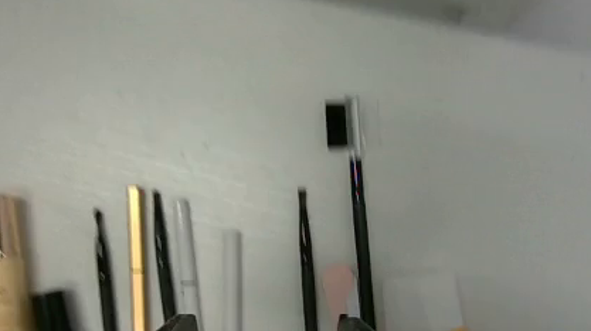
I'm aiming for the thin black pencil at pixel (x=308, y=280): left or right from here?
right
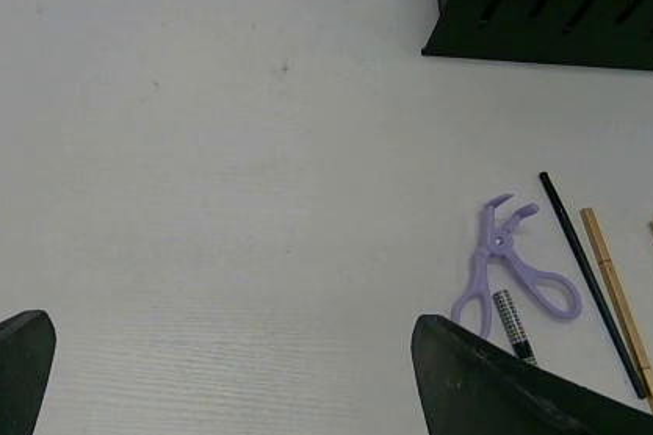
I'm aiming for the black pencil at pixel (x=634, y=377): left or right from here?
right
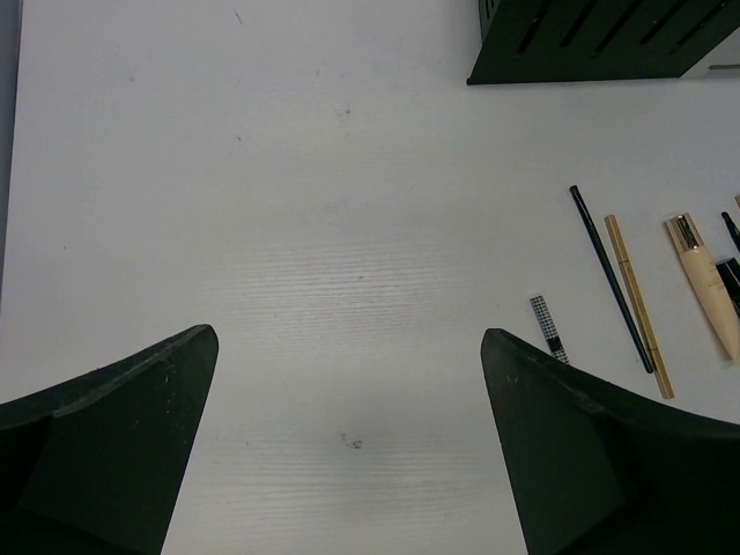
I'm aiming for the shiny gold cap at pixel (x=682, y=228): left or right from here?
right
